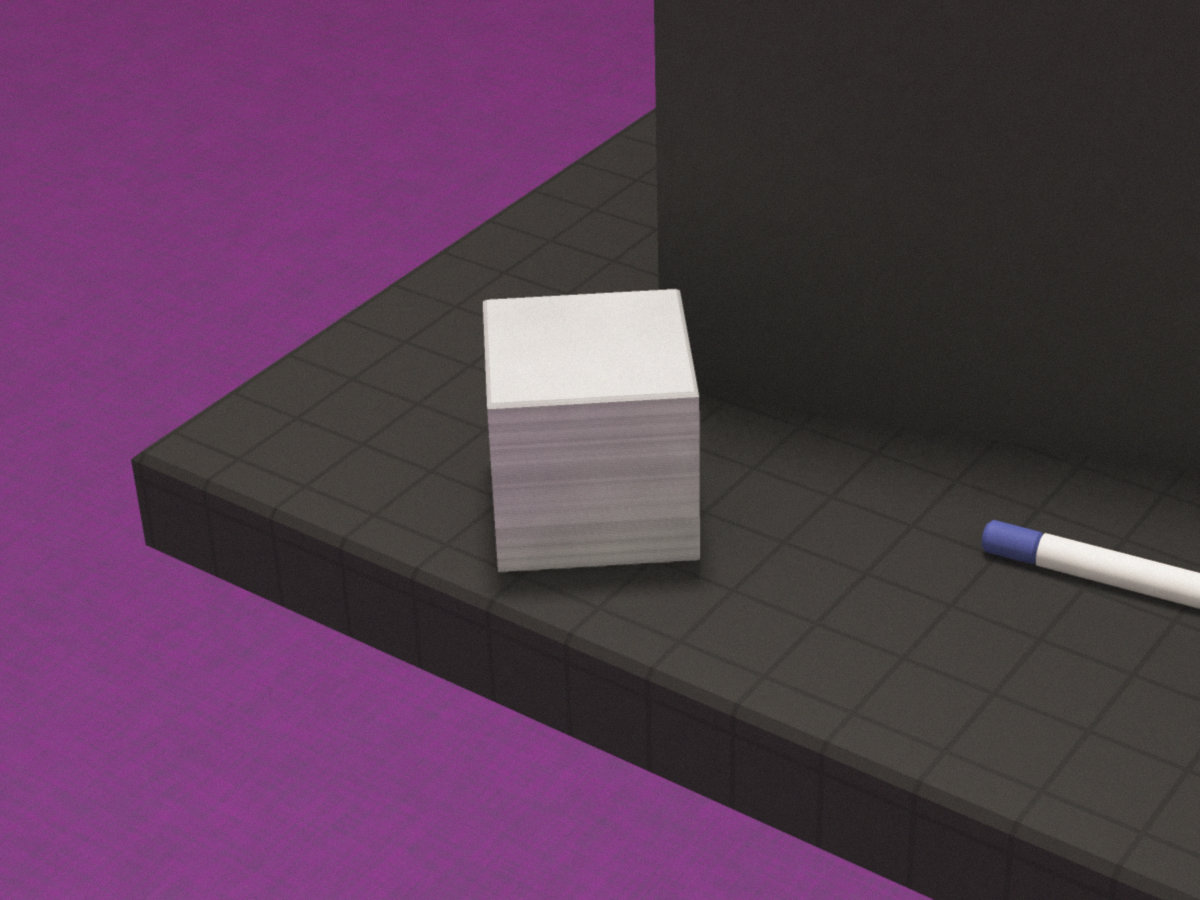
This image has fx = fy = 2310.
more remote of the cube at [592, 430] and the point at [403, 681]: the point at [403, 681]
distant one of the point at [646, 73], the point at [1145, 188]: the point at [646, 73]
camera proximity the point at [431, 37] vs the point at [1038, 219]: the point at [1038, 219]
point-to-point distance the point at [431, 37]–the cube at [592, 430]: 2087 millimetres
